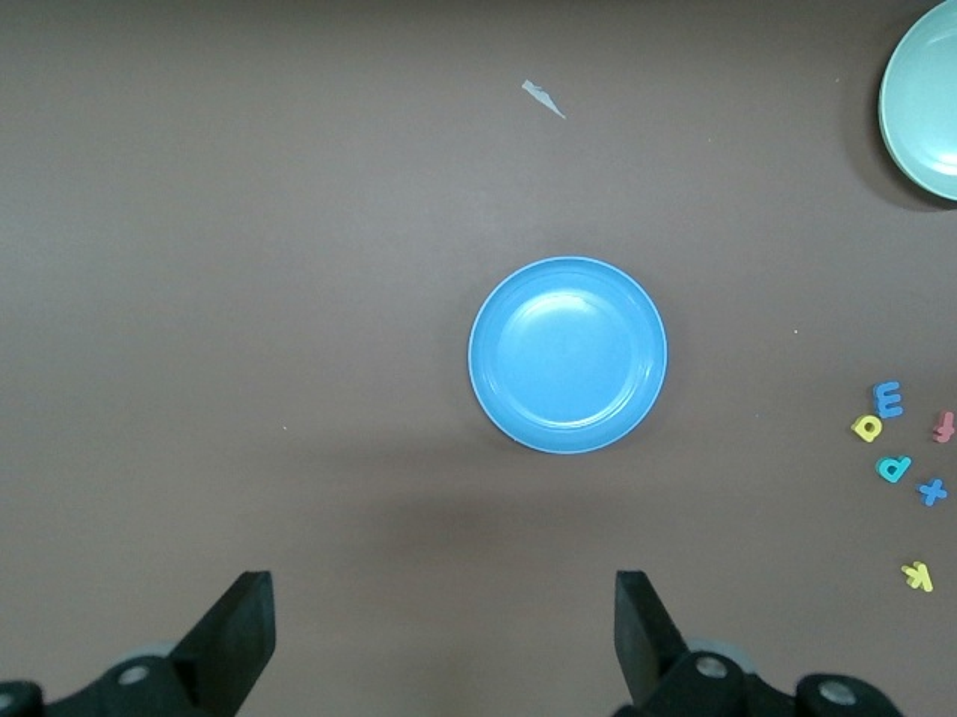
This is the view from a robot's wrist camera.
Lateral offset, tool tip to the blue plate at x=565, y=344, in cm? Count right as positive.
9.4
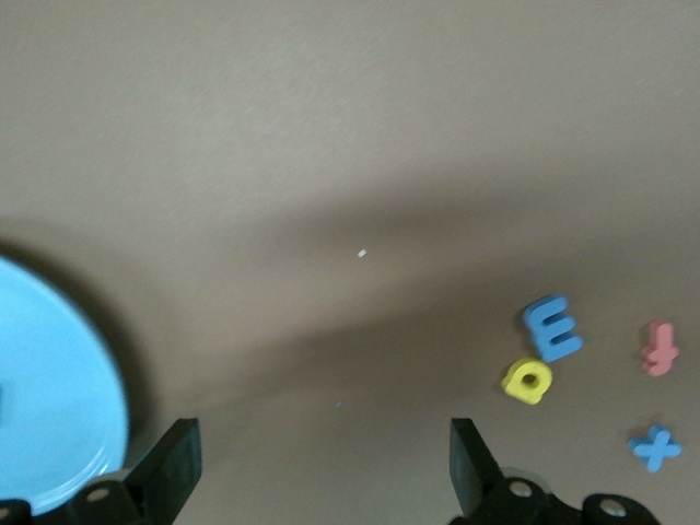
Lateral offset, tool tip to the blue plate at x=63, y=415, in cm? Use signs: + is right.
-16.0
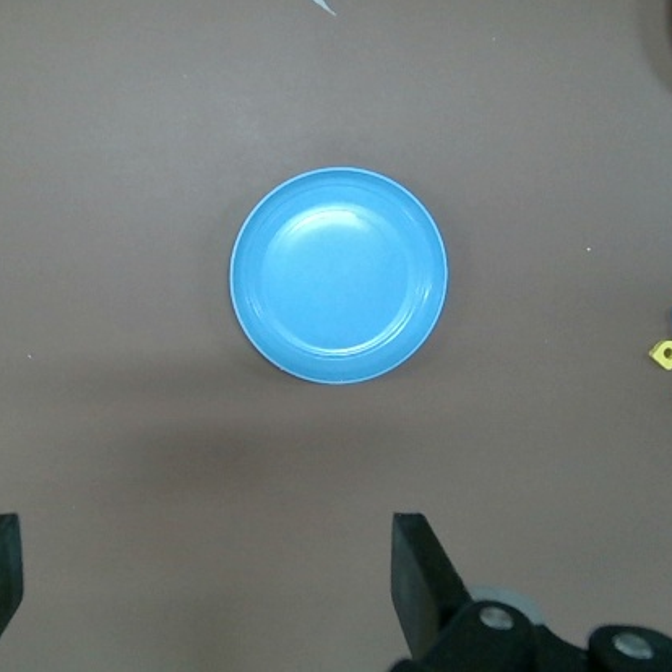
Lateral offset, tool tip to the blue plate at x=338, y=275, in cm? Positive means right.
9.3
